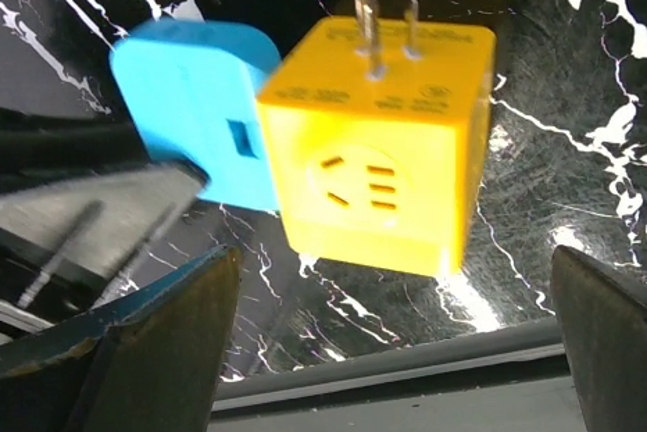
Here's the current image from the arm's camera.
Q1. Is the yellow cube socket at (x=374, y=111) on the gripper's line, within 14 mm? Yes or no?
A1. no

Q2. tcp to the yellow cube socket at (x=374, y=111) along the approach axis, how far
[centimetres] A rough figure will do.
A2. 2 cm

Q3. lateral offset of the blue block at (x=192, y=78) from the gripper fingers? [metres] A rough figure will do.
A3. left by 0.06 m

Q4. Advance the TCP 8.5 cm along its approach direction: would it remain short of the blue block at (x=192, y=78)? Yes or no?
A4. no

